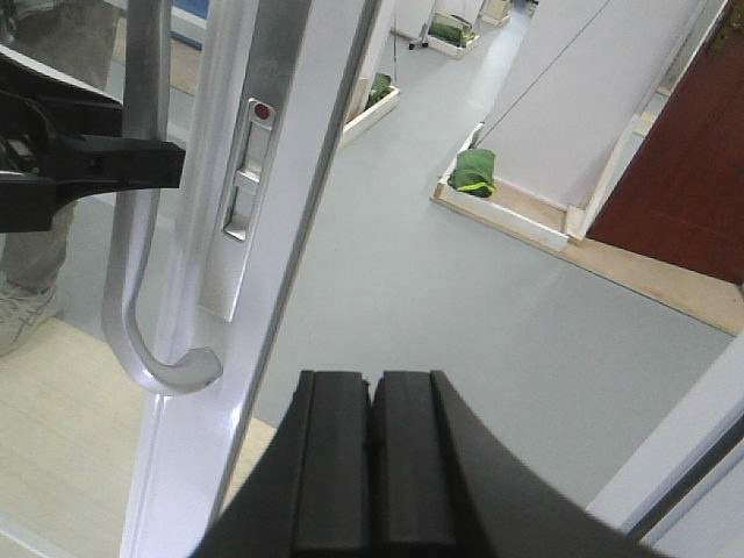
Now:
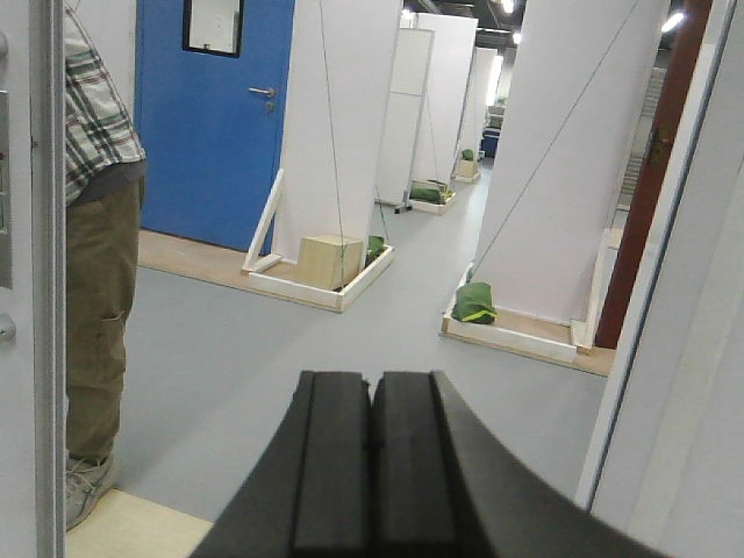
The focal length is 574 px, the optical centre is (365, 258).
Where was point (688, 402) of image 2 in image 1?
out of view
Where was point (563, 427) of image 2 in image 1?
[536, 319]
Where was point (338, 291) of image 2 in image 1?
hidden
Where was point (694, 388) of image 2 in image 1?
out of view
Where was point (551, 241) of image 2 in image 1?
[573, 117]
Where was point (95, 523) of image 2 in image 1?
[32, 353]
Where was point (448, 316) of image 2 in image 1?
[443, 182]
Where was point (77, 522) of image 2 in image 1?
[11, 349]
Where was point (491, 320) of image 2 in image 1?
[487, 194]
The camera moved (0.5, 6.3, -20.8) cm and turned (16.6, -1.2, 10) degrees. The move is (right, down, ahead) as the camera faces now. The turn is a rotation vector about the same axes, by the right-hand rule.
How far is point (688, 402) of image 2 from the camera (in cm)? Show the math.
Match in image 1: out of view, so can't triangulate
Estimated depth ≈ 48.3 cm
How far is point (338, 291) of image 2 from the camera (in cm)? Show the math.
Match in image 1: hidden, so can't triangulate
Estimated depth ≈ 306.8 cm
